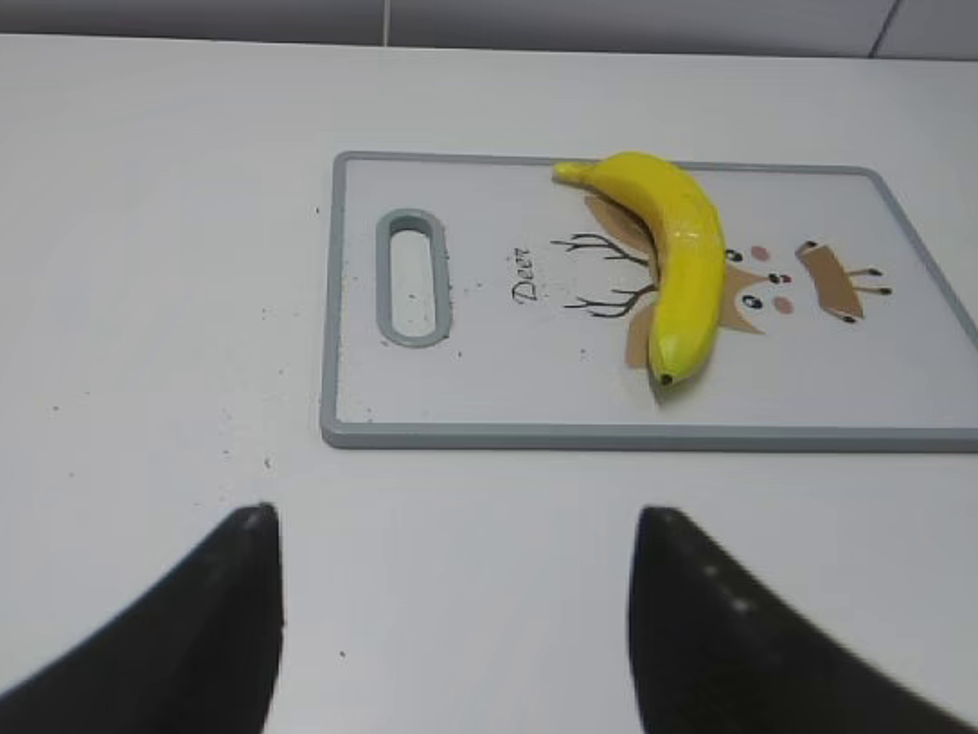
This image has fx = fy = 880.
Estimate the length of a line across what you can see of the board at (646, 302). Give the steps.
Actual size ≈ 36.1 cm
Edge pixels: (327, 299), (963, 306)
Size in the image = √((963 − 327)² + (306 − 299)²) = 636 px
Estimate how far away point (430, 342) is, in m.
0.459
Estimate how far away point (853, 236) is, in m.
0.542
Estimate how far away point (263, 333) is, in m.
0.460
